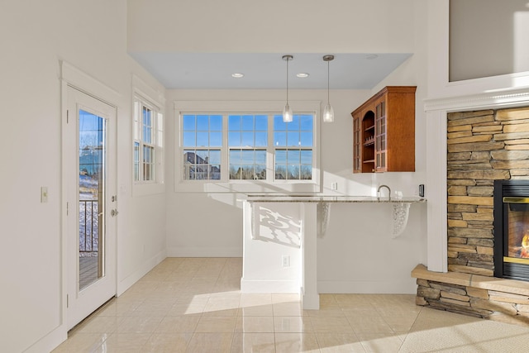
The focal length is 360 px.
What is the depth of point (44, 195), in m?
2.56
